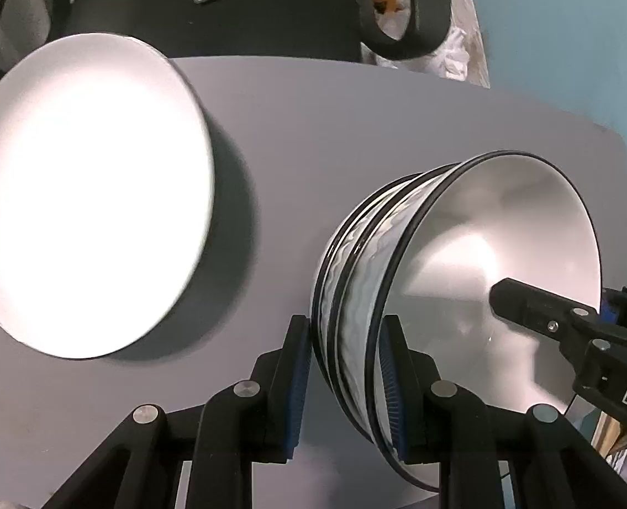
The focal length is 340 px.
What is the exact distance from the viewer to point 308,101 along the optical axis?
0.686 ft

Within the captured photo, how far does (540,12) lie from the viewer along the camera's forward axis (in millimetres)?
374

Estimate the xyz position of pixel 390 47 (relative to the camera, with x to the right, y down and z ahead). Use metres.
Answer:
(0.090, -0.253, 0.354)

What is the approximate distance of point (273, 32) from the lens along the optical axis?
0.41 metres

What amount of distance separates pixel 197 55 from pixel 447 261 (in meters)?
0.44

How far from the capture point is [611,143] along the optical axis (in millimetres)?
286

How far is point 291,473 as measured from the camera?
232 mm

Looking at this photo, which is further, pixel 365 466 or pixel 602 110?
pixel 602 110

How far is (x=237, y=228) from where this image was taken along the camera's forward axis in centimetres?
20.8

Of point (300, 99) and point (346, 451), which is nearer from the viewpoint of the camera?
point (300, 99)

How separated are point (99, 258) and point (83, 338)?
5.0cm

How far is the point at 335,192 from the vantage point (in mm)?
219

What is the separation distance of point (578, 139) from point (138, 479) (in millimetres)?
422

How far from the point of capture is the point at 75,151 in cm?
16.5

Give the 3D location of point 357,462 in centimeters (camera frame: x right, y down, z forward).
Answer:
(3.3, 17.5, 24.5)

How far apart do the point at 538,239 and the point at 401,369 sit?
8.7cm

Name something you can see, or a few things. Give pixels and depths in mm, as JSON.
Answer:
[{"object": "grey table", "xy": [400, 130], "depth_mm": 225}]
